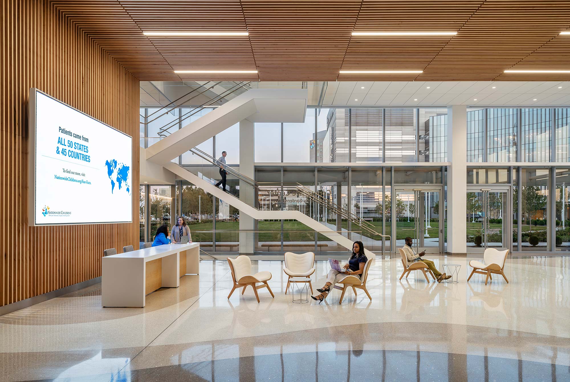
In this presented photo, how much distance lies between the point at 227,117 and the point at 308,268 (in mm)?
6023

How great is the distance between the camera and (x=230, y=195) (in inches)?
551

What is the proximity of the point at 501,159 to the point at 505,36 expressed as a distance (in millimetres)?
10617

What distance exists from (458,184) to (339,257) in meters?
6.05

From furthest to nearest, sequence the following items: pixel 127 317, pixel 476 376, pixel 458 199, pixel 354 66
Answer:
pixel 458 199 → pixel 354 66 → pixel 127 317 → pixel 476 376

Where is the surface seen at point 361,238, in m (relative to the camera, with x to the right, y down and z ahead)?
(2.85, 1.78, 14.11)

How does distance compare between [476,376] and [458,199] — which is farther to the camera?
[458,199]

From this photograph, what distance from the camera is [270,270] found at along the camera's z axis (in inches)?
433

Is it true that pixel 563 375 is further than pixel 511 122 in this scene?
No

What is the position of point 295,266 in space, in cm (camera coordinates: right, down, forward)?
(24, 173, 863)

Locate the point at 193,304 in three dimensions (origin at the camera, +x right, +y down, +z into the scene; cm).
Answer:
(-167, 207, 694)

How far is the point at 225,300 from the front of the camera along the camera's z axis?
23.7 feet

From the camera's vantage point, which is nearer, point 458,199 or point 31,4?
point 31,4

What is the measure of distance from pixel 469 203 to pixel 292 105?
9.01 meters

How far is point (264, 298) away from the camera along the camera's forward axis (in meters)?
7.44

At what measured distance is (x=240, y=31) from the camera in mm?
7223

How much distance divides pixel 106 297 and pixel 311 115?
1204 cm

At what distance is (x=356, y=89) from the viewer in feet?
44.4

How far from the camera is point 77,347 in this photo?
15.1ft

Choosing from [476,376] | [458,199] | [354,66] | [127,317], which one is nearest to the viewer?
[476,376]

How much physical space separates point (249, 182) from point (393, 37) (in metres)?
8.29

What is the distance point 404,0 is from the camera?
20.3 ft

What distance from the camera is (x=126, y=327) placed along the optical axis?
5414 mm
